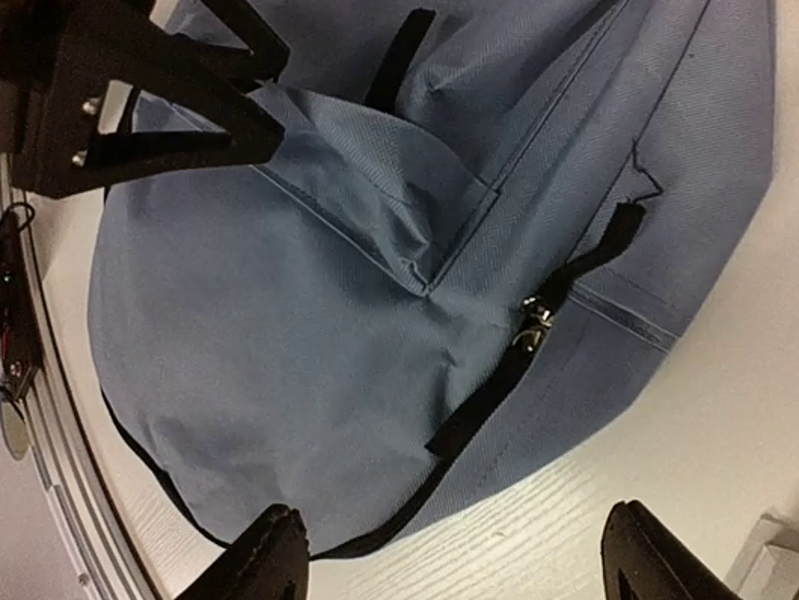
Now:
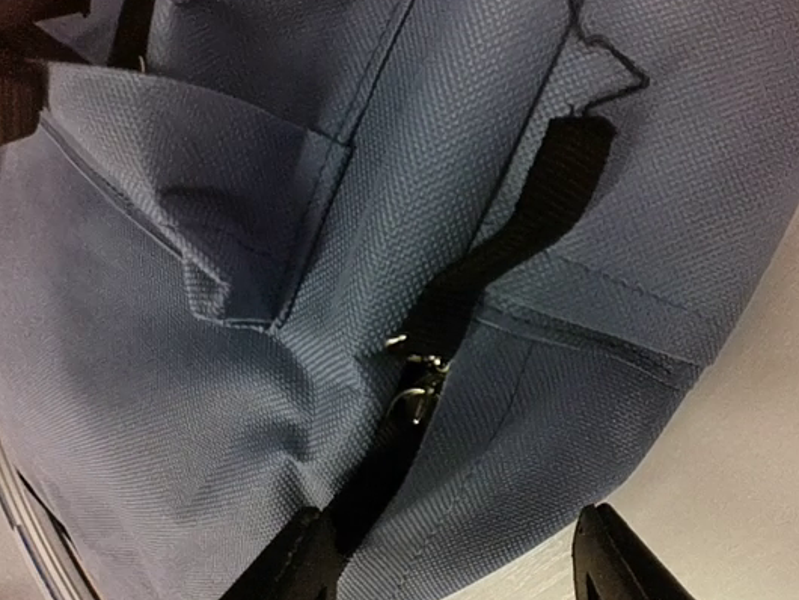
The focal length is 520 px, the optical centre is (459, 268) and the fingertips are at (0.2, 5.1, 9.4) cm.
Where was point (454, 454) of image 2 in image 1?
[539, 378]
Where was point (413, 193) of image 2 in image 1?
[542, 224]
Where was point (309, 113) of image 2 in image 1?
[476, 170]
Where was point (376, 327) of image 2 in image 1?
[510, 290]
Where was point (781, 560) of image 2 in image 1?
[723, 476]
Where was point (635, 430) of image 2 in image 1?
[636, 371]
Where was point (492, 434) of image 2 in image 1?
[562, 367]
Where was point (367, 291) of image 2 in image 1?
[511, 271]
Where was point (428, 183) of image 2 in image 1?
[550, 220]
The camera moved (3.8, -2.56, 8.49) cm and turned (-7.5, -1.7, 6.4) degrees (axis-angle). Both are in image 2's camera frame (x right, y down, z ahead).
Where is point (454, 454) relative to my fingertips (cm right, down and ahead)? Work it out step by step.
Same point in image 1: (539, 378)
Lens distortion: small
Corrected for the turn = (539, 378) rotated by (7.5, 1.7, -6.4) degrees = (561, 299)
Shift in y = 299 - 454 = -155 px
Pixels from centre = 299 - 268 = 31 px
Depth = (focal length · move down - pixels from centre · move ahead) / shift = (520 · (-2.56) - 31 · 8.49) / (-155) = (-1331.2 - 263.19) / (-155) = -1594.39 / (-155) = 10.3 cm
Right of the camera ≈ -0.1 cm
Down from the camera ≈ 3.9 cm
From the fingertips = (right, down, depth) - fingertips = (-0.1, 3.9, 10.3) - (0.2, 5.1, 9.4) = (-0.3, -1.2, 0.9) cm
If I closed now, would that point be between the fingertips? maybe
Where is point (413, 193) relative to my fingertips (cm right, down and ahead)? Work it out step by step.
Same point in image 1: (542, 224)
Lens distortion: small
Corrected for the turn = (542, 224) rotated by (7.5, 1.7, -6.4) degrees = (550, 144)
Shift in x = 550 - 413 = 137 px
Pixels from centre = 550 - 459 = 91 px
Depth = (focal length · move right - pixels from centre · move ahead) / shift = (520 · 3.8 - 91 · 8.49) / 137 = (1976 - 772.59) / 137 = 1203.41 / 137 = 8.8 cm
Right of the camera = (x - centre x) · depth / focal length = (413 - 459) · 8.8 / 520 = -0.8 cm
Down from the camera = (y - centre y) · depth / focal length = (193 - 268) · 8.8 / 520 = -1.3 cm
From the fingertips = (right, down, depth) - fingertips = (-0.8, -1.3, 8.8) - (0.2, 5.1, 9.4) = (-1.0, -6.4, -0.6) cm
If I closed now, would that point be between the fingertips? no
